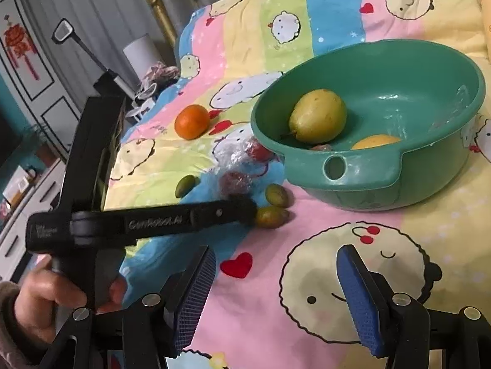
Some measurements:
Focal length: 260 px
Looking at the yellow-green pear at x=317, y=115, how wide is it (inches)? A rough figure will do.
Around 2 inches, I'd say.
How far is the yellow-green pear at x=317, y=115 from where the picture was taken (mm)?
It's 247 millimetres away.
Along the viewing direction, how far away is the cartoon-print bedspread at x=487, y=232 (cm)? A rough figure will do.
About 13 centimetres.
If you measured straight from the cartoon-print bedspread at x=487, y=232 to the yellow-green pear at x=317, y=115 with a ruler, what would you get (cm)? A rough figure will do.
19 centimetres
